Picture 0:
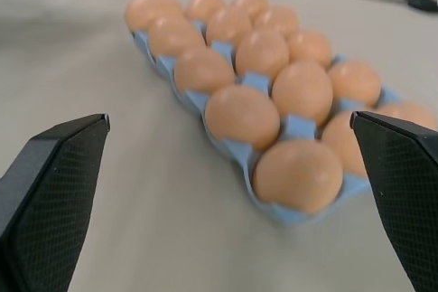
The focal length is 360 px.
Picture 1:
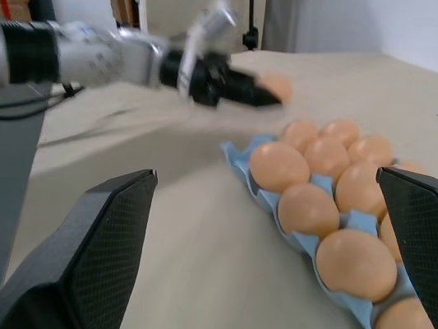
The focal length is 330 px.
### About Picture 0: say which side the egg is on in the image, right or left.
right

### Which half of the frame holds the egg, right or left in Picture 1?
right

